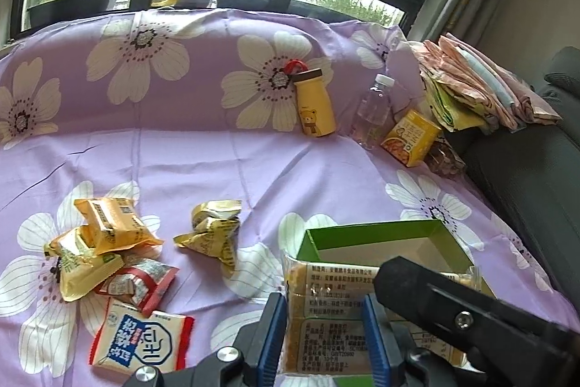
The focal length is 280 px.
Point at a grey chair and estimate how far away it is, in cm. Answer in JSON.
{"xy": [557, 188], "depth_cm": 57.4}
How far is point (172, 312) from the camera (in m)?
0.23
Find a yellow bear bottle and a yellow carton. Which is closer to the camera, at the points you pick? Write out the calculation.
Yellow bear bottle: pixel (314, 106), depth ≈ 52.2 cm
Yellow carton: pixel (410, 138), depth ≈ 58.7 cm
Depths: 52.2 < 58.7
Closer: yellow bear bottle
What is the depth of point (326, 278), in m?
0.12
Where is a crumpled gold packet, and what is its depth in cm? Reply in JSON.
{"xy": [214, 230], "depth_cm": 26.0}
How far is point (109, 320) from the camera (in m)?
0.19
